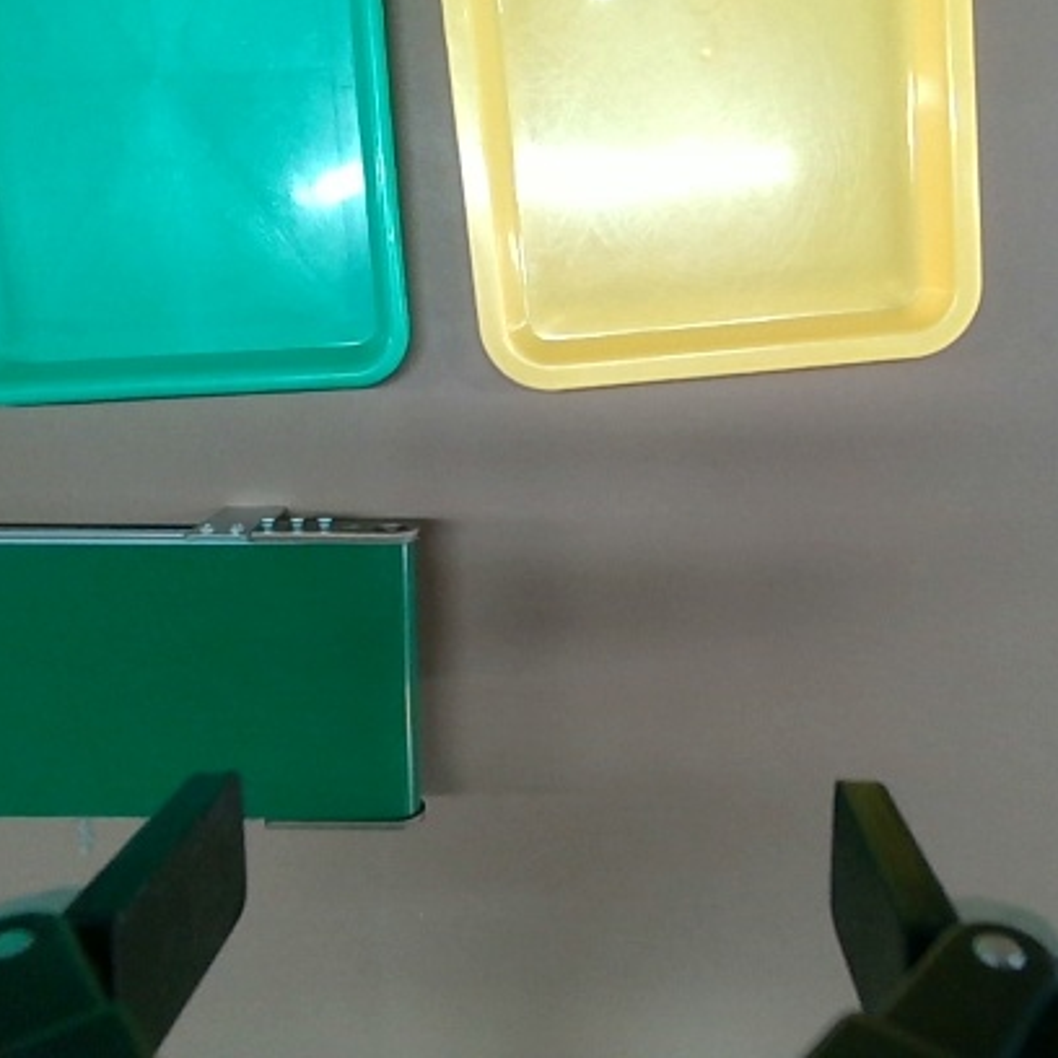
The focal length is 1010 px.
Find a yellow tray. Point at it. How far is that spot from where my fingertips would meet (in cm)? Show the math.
Where the fingertips would meet: at (547, 805), depth ≈ 16.4 cm
Yellow tray: at (698, 84), depth ≈ 53.2 cm
Ahead = object depth − fingertip depth = 53.2 − 16.4 = 36.8 cm
Right of the fingertips ≈ 5.6 cm
Down from the fingertips ≈ -24.9 cm
Straight-line distance = √(ahead² + right² + down²) = √(36.8² + 5.6² + (-24.9)²) = 44.8 cm
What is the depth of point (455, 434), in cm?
56.2
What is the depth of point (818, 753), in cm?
59.3
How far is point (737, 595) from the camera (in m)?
0.58
